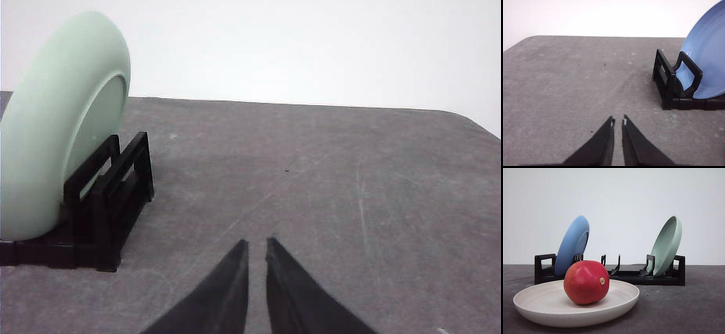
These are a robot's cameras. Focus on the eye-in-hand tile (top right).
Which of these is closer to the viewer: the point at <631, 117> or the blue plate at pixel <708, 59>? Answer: The point at <631, 117>
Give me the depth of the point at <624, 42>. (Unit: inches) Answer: 25.8 inches
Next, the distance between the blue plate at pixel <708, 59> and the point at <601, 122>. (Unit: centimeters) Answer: 25.7 centimeters
